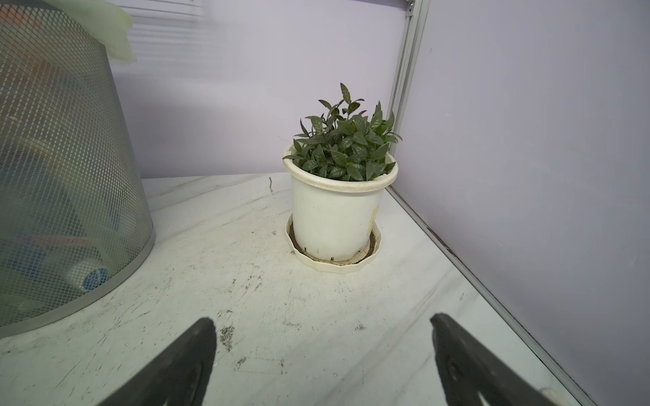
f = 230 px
Please compute the straight-line distance between the point at column 261, row 125 and the point at column 55, row 327. Give it in cm. No need to be exact. Leave out the unit. Answer: 45
Please compute the straight-line distance between the point at column 253, row 306 and the point at column 389, row 348. Give it in cm. No need to be exact. Leave out the unit. Answer: 17
Please compute the straight-line distance between the point at column 50, row 261 and the point at column 306, row 190. Give it in cm. No need to be exact. Leave out the unit. Answer: 27
Looking at this photo, would you say the point at column 253, row 306 is nearer to the camera than the point at column 261, row 125? (yes/no) Answer: yes
depth check: the point at column 431, row 279 vs the point at column 50, row 261, which is farther Answer: point at column 431, row 279
